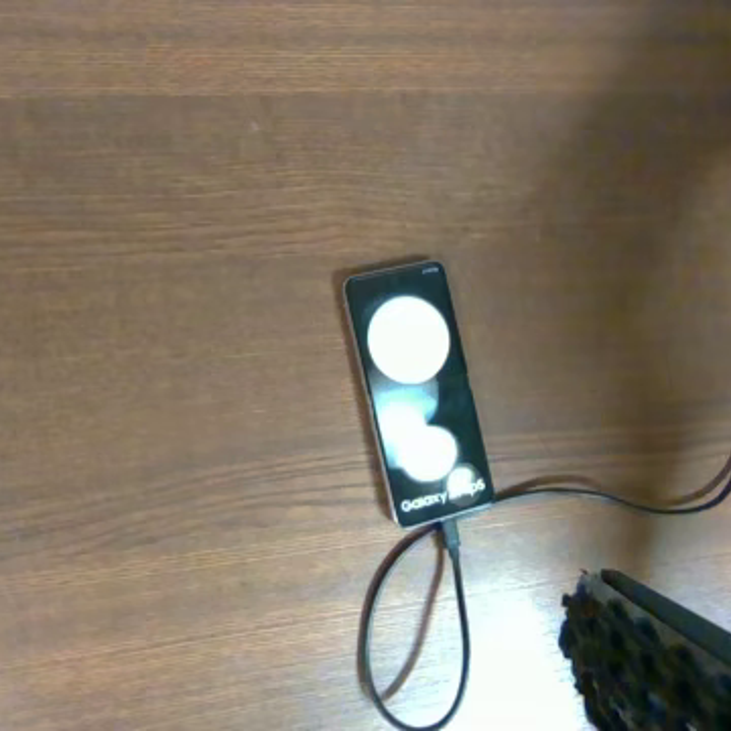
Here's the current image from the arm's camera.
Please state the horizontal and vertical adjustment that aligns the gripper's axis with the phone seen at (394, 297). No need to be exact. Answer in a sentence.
You'd move 8 cm to the right and 8 cm down.

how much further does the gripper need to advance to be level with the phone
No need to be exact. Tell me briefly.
About 33 cm along the axis.

